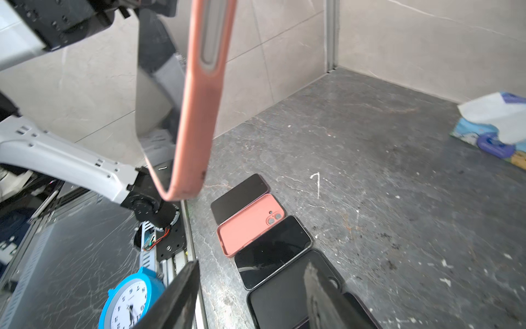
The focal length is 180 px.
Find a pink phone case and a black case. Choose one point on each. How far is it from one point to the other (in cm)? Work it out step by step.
Pink phone case: at (240, 230), depth ≈ 40.5 cm
Black case: at (276, 300), depth ≈ 30.4 cm
Gap across the image ≈ 10.1 cm
Depth gap = 40.5 − 30.4 = 10.1 cm
Total distance = √(gap across the image² + depth gap²) = √(10.1² + 10.1²) = 14.3 cm
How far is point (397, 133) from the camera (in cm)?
44.5
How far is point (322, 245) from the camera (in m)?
0.339
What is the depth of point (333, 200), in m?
0.387
